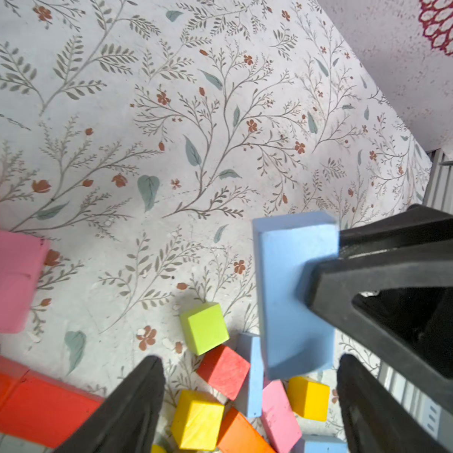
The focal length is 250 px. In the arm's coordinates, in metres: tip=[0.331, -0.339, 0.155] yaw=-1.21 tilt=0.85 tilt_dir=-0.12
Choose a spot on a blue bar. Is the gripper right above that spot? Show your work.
Blue bar: pixel (288, 282)
Spot straight below the gripper: (177, 328)
Offset right in the picture ≈ 0.005 m
Offset up in the picture ≈ 0.028 m
Picture right, in the arm's axes = (cos(yaw), sin(yaw)) = (cos(-1.21), sin(-1.21)) = (0.353, -0.936)
Picture up, in the arm's axes = (-sin(yaw), cos(yaw)) = (0.936, 0.353)
Move = offset right · picture right + offset up · picture up = 0.005 · (0.353, -0.936) + 0.028 · (0.936, 0.353) = (0.028, 0.005) m
Goal = tip + move = (0.331, -0.339) + (0.028, 0.005) = (0.359, -0.334) m
Length of the move = √(0.028² + 0.005²) = 0.028 m
Lined up (within 0.02 m)? 0.028 ≥ 0.02, so no
